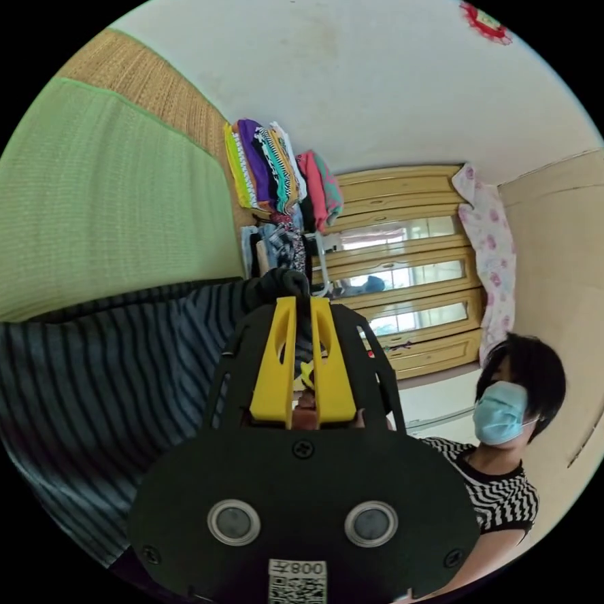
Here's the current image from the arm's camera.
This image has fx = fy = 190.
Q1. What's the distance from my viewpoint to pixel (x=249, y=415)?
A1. Somewhere near 6.3 cm.

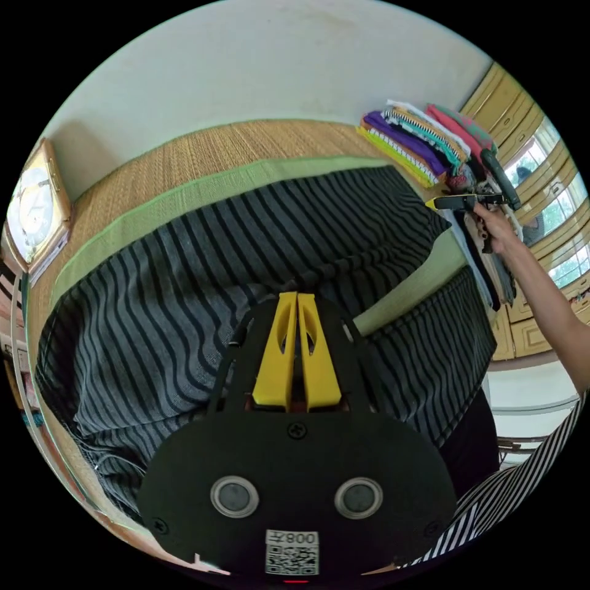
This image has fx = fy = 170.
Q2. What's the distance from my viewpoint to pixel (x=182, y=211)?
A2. Somewhere near 24.9 cm.

